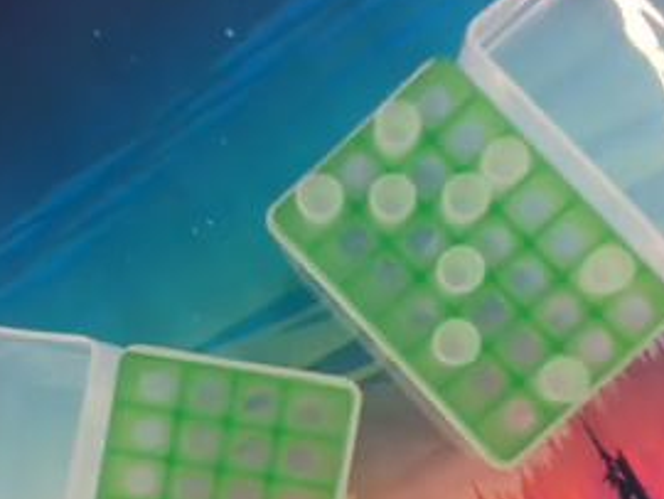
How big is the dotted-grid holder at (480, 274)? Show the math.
Physical size ≈ 12.1 cm
Edges: (349, 137), (595, 392)
Size in the image = √((595 - 349)² + (392 - 137)²) = 354 px
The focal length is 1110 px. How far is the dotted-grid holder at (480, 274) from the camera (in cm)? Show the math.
Distance from the camera = focal length · physical size / size in the image = 1110 · 12.1 / 354 = 37.9 cm
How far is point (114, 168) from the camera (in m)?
0.526
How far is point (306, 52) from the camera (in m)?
0.524
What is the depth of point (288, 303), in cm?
52.2
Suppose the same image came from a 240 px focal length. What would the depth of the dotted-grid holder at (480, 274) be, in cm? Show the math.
Distance from the camera = focal length · physical size / size in the image = 240 · 12.1 / 354 = 8.2 cm
